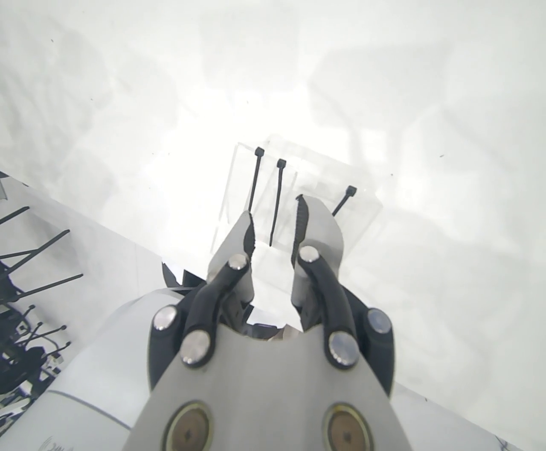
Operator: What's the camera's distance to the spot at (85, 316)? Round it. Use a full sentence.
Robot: The camera's distance to the spot at (85, 316) comes out to 244 cm.
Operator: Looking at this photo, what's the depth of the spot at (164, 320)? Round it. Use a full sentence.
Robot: From the lens, the spot at (164, 320) is about 7 cm away.
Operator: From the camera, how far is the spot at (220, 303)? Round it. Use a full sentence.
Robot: Looking through the camera, the spot at (220, 303) is about 7 cm away.
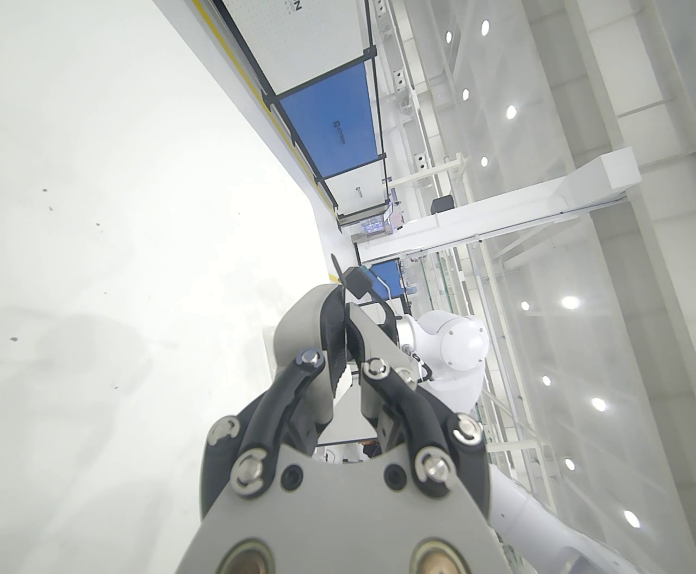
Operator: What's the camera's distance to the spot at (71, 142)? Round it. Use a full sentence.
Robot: The camera's distance to the spot at (71, 142) comes out to 16 cm.
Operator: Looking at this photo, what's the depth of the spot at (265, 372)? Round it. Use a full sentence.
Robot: From the lens, the spot at (265, 372) is about 34 cm away.
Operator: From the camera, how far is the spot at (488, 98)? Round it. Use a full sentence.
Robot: Looking through the camera, the spot at (488, 98) is about 318 cm away.
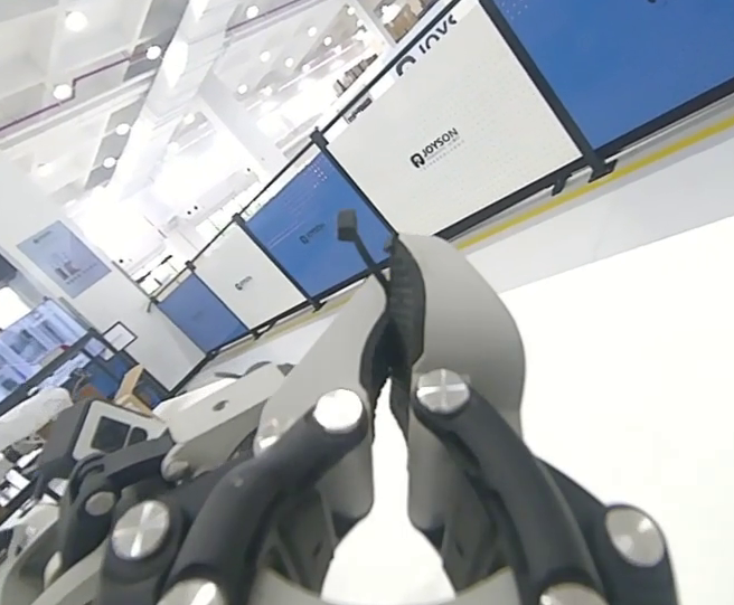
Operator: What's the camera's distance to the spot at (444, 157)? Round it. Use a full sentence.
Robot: The camera's distance to the spot at (444, 157) comes out to 275 cm.
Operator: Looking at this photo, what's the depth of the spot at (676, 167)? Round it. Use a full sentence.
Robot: From the lens, the spot at (676, 167) is about 184 cm away.
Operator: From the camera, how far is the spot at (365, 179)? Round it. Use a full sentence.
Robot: Looking through the camera, the spot at (365, 179) is about 313 cm away.
